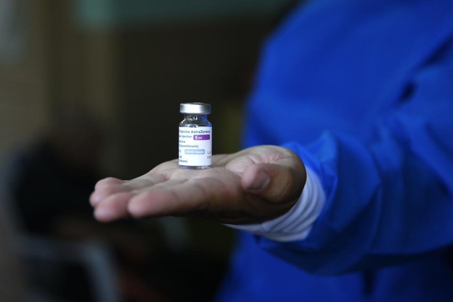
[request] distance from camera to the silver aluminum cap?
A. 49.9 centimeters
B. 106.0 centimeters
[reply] A
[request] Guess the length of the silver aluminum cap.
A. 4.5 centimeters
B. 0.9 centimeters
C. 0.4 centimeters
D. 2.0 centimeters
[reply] D
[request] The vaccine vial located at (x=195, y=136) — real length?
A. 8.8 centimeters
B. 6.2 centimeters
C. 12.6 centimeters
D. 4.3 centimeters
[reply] D
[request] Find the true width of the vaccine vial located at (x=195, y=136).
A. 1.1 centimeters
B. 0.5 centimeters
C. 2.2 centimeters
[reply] C
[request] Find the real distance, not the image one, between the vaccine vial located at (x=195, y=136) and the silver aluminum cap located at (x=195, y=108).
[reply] 1.8 centimeters
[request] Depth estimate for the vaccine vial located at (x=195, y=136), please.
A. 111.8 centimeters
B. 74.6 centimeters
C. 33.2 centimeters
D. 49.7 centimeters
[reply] D
